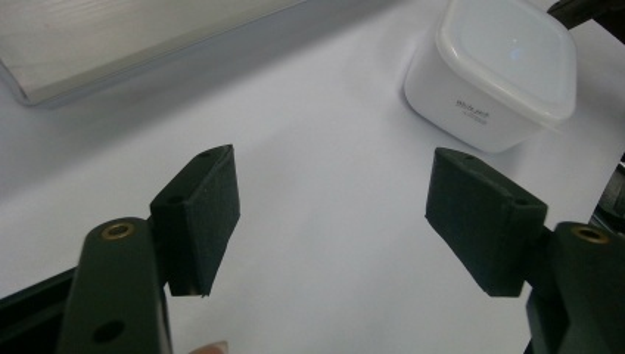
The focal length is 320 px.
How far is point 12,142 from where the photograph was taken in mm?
175

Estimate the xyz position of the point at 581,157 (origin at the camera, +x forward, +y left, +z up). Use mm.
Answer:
(315, -267, 20)

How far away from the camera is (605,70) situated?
1.315ft

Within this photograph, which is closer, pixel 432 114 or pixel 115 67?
pixel 115 67

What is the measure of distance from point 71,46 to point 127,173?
0.087 m

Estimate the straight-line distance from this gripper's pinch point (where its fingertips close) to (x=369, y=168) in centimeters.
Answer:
13.4

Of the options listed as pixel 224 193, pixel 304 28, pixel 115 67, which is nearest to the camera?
pixel 224 193

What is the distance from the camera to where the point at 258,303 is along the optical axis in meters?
0.177

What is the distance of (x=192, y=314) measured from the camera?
6.50 inches

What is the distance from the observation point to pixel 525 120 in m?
0.228

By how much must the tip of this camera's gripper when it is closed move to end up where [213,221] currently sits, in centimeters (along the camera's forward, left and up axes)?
(-2.1, 3.2, -1.7)

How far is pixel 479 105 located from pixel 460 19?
6.3cm

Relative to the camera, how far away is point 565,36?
10.46 inches

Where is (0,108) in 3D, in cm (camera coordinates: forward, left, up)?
(18.1, 17.7, 3.9)

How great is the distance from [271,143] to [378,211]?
0.087m

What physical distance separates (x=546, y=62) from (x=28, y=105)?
35.1cm

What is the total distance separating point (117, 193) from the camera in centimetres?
18.0

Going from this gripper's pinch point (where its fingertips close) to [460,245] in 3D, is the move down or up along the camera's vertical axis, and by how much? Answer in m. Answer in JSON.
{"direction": "down", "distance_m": 0.025}

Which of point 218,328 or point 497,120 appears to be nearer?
point 218,328

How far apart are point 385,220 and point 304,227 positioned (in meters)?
0.059

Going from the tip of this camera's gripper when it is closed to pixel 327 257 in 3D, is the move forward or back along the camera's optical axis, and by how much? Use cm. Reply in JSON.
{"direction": "forward", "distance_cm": 9.1}

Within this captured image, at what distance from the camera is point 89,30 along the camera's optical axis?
7.94 inches

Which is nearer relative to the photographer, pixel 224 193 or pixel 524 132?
pixel 224 193

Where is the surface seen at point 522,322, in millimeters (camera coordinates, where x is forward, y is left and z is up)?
(218, -144, -100)

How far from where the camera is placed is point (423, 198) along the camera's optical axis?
23.9cm

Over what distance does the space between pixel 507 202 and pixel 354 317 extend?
13.6 cm

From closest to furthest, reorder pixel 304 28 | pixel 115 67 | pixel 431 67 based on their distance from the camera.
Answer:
pixel 115 67
pixel 431 67
pixel 304 28
